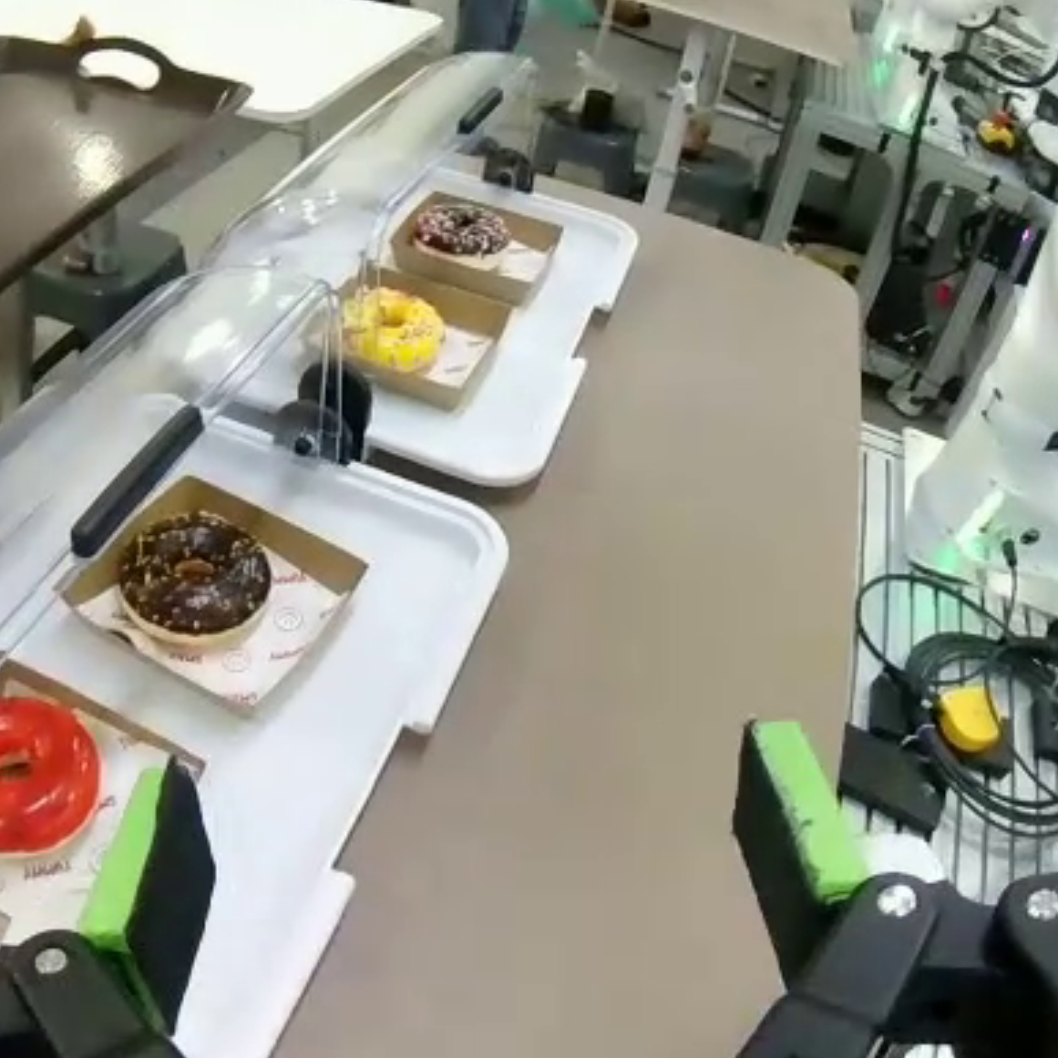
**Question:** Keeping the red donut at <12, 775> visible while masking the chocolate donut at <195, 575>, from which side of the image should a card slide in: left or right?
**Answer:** right

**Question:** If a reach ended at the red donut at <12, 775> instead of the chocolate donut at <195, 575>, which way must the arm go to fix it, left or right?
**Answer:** right

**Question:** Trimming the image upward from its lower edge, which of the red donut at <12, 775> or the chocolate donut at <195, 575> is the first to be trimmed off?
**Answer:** the red donut

